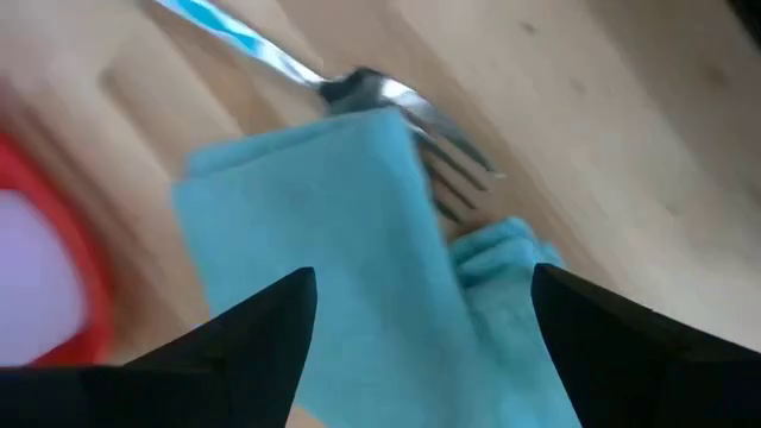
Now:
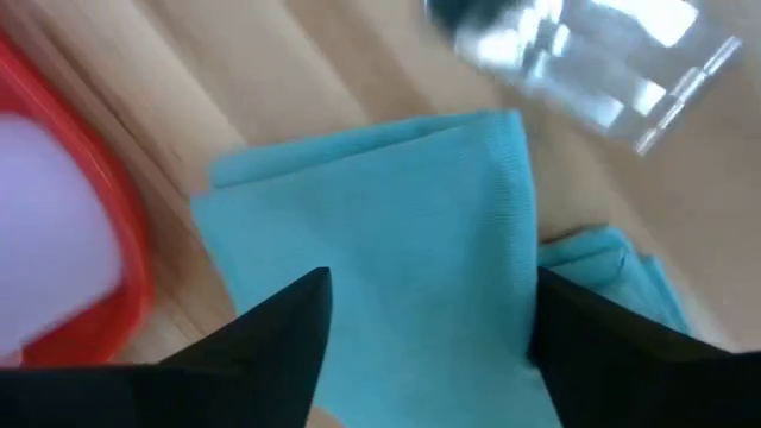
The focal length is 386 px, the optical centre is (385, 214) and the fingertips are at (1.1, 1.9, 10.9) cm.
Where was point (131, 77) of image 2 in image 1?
[104, 159]
